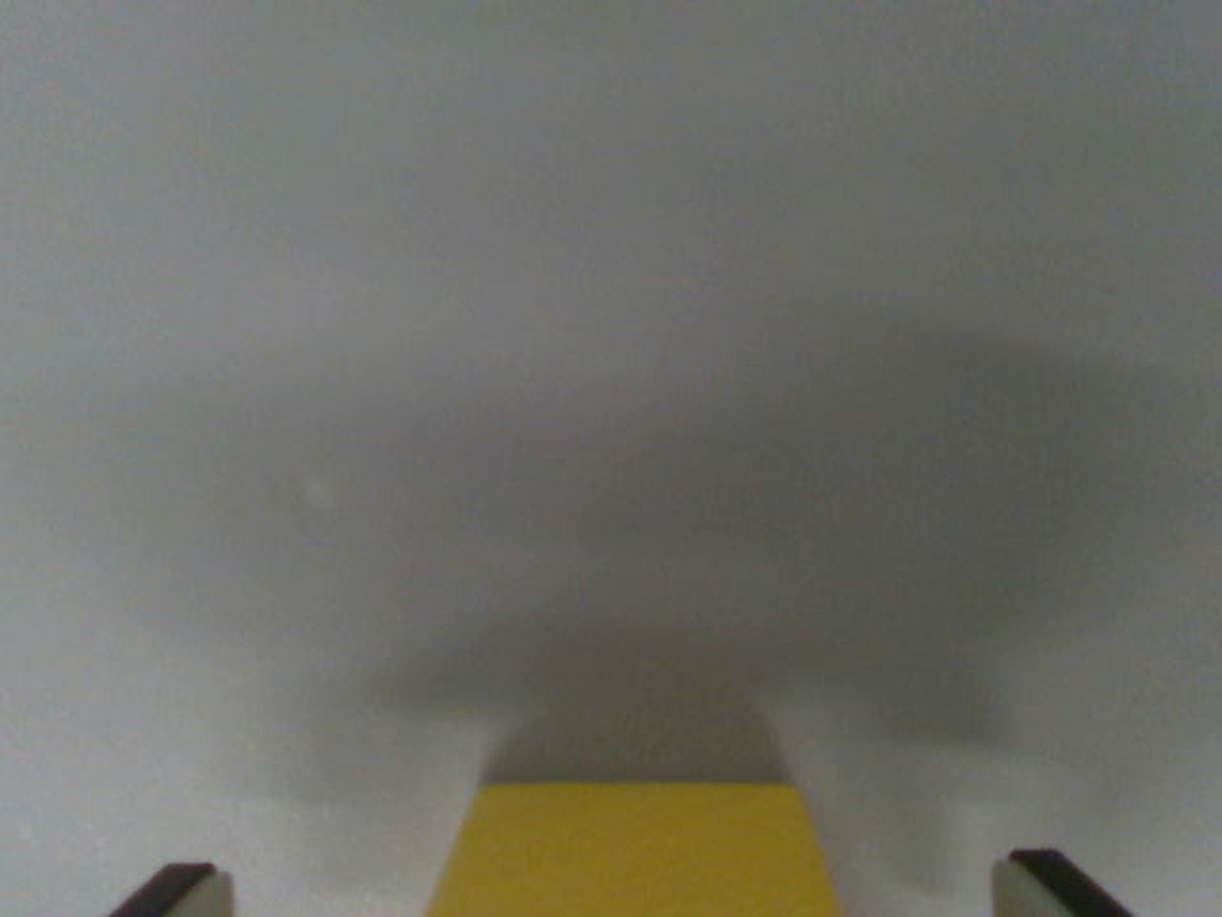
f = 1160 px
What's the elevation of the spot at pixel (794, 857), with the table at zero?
0.024m.
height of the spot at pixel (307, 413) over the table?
0.000m.
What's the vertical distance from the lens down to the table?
0.156m.
